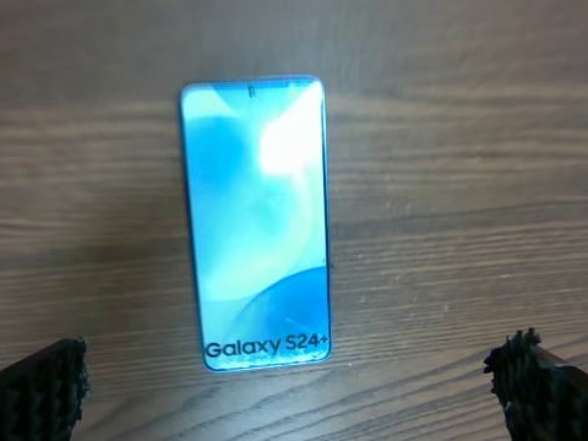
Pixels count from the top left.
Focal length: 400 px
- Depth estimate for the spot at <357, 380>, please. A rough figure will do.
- Roughly 0.25 meters.
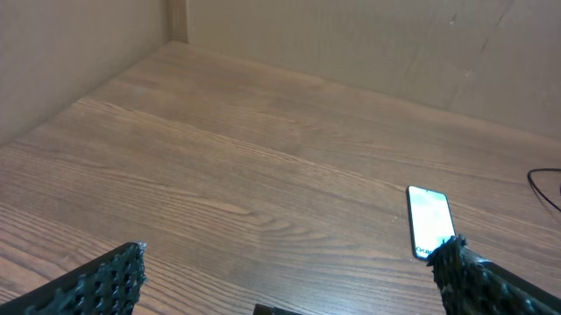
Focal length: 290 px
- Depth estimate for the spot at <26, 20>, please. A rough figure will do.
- Roughly 0.51 meters.
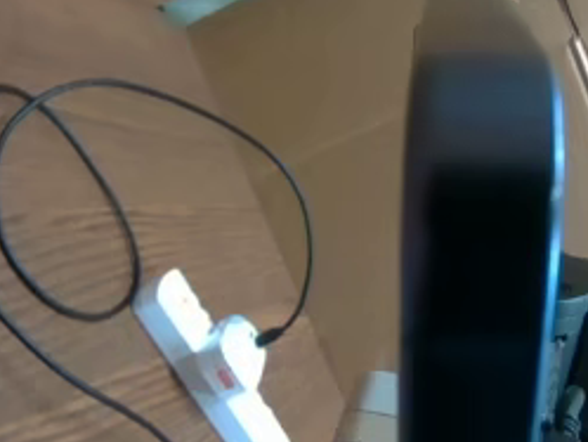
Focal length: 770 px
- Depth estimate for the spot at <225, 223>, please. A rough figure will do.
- Roughly 0.88 meters.
